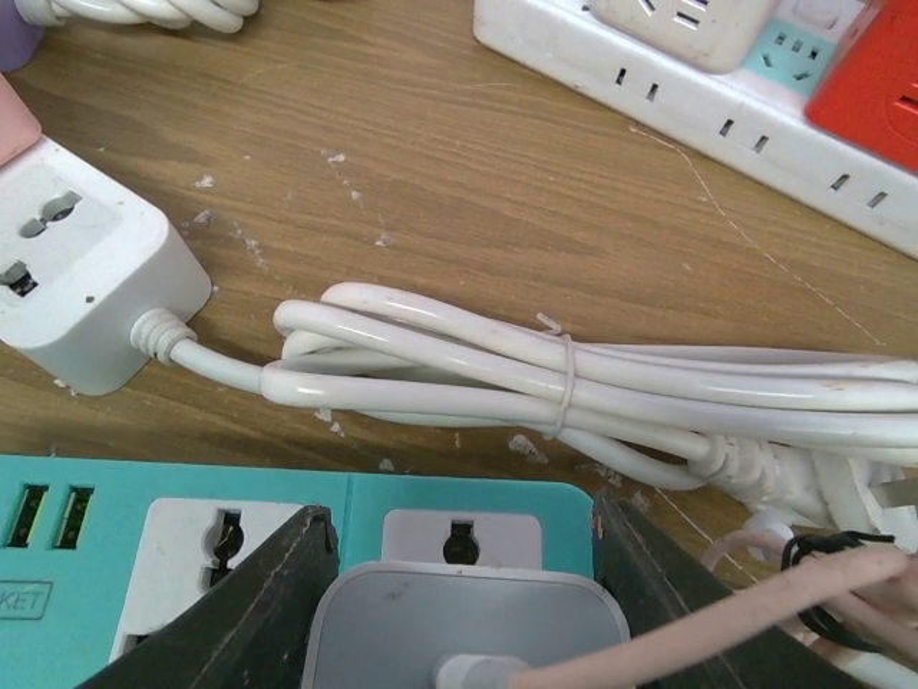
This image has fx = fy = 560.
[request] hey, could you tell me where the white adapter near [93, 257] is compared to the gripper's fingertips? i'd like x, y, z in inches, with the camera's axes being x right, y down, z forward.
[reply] -3.7, -2.2, 1.8
